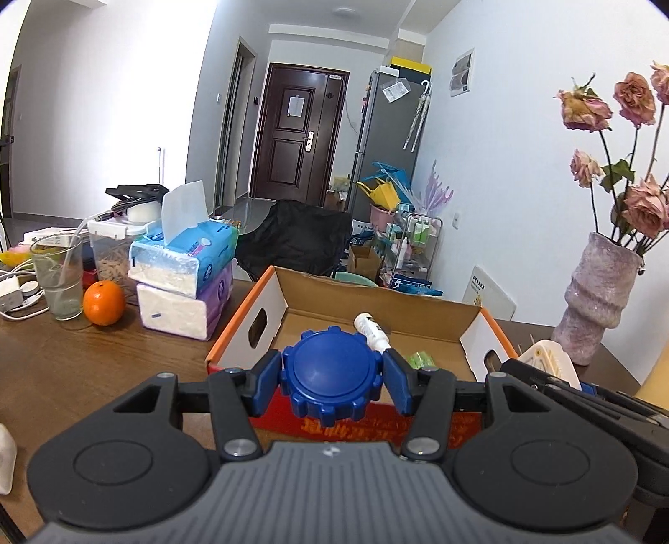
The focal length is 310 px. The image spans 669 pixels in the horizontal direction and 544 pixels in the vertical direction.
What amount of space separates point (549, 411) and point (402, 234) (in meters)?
1.940

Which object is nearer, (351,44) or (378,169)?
(378,169)

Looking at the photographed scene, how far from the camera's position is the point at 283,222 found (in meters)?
1.681

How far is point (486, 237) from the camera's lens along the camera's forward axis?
137.9cm

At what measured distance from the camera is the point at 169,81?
1.952 m

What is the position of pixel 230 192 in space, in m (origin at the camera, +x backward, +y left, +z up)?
(-3.672, 1.285, 1.089)

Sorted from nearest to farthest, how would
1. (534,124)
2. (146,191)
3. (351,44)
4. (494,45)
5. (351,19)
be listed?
1. (146,191)
2. (534,124)
3. (494,45)
4. (351,19)
5. (351,44)

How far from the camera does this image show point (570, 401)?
8.7 centimetres

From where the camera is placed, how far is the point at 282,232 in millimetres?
1680

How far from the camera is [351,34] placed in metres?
3.320

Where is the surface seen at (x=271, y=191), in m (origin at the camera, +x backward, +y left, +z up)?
(-4.527, 0.922, 1.321)

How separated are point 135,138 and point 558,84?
2.956 meters

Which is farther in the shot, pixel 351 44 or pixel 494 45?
pixel 351 44

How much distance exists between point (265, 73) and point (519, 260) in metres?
4.293

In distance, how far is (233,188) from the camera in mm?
3689

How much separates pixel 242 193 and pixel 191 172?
1859 mm

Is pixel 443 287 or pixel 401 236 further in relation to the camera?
pixel 401 236

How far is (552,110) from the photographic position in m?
0.865

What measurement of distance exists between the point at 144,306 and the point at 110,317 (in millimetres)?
56

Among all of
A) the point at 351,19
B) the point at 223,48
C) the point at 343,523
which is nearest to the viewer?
the point at 343,523

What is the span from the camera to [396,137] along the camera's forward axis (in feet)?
8.725

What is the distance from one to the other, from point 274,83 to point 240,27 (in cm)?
150.4

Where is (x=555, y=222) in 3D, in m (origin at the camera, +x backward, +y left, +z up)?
(-0.889, -0.781, 0.201)
